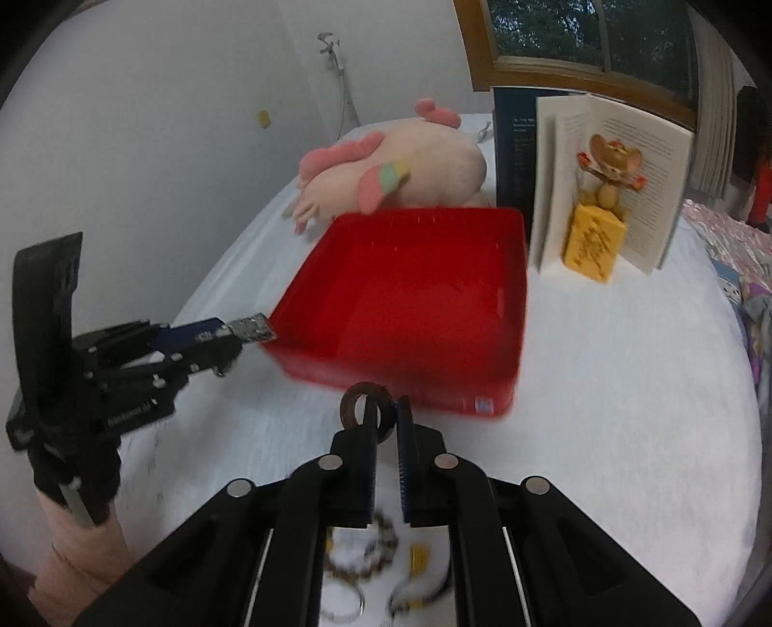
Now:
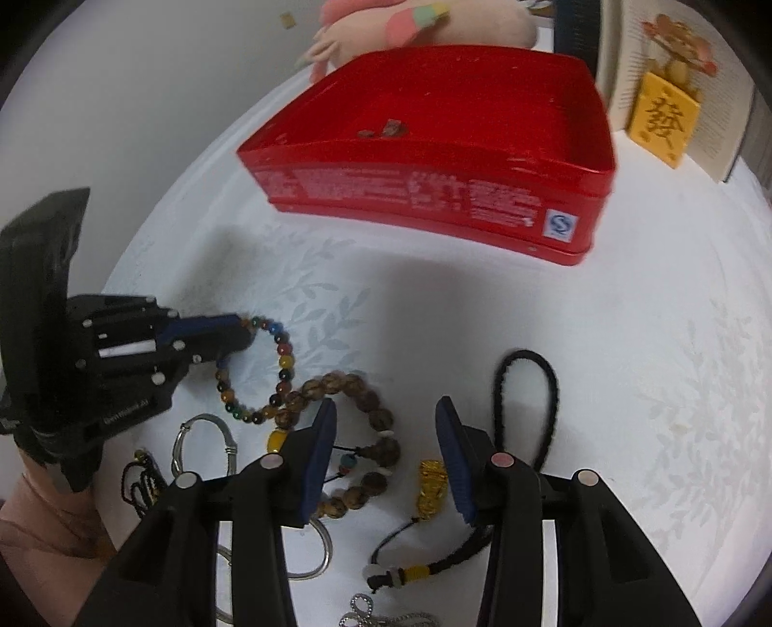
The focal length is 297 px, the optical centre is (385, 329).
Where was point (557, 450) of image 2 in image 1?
hidden
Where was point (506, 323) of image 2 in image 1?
hidden
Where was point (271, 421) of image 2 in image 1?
hidden
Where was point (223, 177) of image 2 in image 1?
hidden
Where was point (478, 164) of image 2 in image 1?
[428, 382]
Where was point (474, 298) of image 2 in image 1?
hidden
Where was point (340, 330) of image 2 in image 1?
hidden
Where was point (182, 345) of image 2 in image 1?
moved
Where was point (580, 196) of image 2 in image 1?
[492, 393]
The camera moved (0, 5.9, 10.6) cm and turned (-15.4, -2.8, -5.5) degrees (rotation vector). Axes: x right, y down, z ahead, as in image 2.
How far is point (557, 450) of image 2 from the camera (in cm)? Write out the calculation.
Same point in image 1: hidden, so can't triangulate
Depth ≈ 11.0 cm
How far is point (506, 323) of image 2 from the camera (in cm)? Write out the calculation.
Same point in image 1: hidden, so can't triangulate
Depth ≈ 14.1 cm
